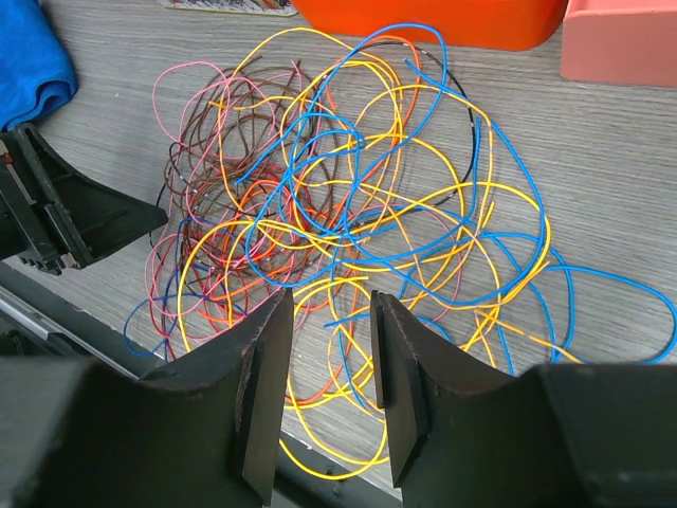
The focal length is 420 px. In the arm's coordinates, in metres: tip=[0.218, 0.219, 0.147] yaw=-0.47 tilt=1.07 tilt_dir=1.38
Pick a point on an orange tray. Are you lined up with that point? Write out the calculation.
Orange tray: pixel (515, 25)
Spot straight below the gripper: (426, 305)
Error right in the picture: about 0.063 m
Error up in the picture: about 0.155 m
Picture right, in the arm's axes = (cos(yaw), sin(yaw)) = (cos(-0.47), sin(-0.47)) = (0.892, -0.453)
Picture up, in the arm's axes = (-sin(yaw), cos(yaw)) = (0.453, 0.892)
Move = error right * picture right + error up * picture up = 0.063 * (0.892, -0.453) + 0.155 * (0.453, 0.892) = (0.126, 0.110) m
Target = tip + move = (0.218, 0.219) + (0.126, 0.110) = (0.344, 0.329) m
Distance to move = sqrt(0.126^2 + 0.110^2) = 0.167 m
Lined up (within 0.02 m)? 0.167 >= 0.02, so no
